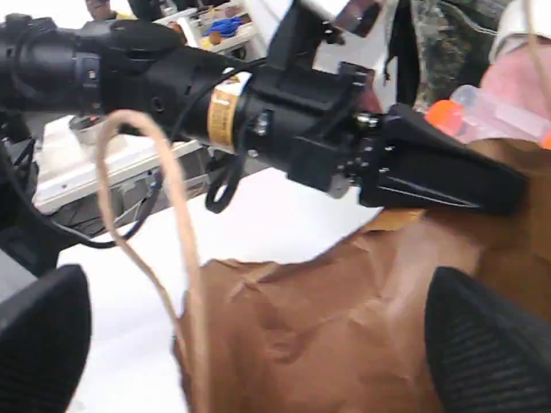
Compute the depth of the spot at pixel [484, 342] in camera coordinates.
[1] 0.046 metres
[2] 0.097 metres
2

Estimate how far from the lens the spot at pixel [453, 79] is.
[1] 0.164 metres
[2] 1.488 metres
[3] 0.342 metres
[4] 0.713 metres
4

From this vantage point, how far off is the spot at pixel [115, 162]?
[1] 0.714 metres
[2] 1.034 metres
[3] 1.498 metres
[4] 2.171 metres
3

Give me the range from the camera to the spot at pixel [49, 277].
[1] 0.201 metres
[2] 0.384 metres
[3] 0.106 metres
3

Less than 0.055 metres from the camera: is that where the spot at pixel [511, 330] is?
[1] Yes
[2] No
2

Which sits closer to the camera, the spot at pixel [160, 85] or the spot at pixel [245, 47], in this frame?
[1] the spot at pixel [160, 85]
[2] the spot at pixel [245, 47]
1

